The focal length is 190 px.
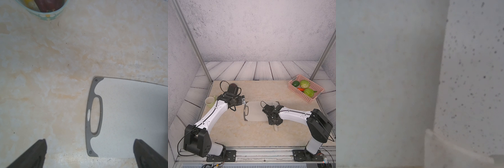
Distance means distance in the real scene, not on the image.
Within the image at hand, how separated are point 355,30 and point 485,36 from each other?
0.195 ft

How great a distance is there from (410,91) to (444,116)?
2.1 centimetres

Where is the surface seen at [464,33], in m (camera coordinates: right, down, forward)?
(0.021, -0.021, 0.087)

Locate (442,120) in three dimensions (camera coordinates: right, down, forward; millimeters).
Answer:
(11, 17, 90)

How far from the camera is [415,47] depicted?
94 mm

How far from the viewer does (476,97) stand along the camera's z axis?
9.0 cm

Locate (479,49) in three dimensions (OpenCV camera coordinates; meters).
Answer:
(0.028, -0.014, 0.088)

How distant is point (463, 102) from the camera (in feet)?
0.296

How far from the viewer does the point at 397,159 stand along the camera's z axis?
10.2 cm

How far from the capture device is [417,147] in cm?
10.1

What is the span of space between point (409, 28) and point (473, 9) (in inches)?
1.19

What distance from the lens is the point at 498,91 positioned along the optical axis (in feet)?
0.296

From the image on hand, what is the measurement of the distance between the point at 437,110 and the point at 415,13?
0.142ft

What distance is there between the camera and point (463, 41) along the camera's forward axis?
88mm

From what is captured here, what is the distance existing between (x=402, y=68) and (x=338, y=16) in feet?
0.113

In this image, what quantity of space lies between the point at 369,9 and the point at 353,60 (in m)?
0.022

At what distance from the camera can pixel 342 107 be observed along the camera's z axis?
96mm

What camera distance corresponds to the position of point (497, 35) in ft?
0.287
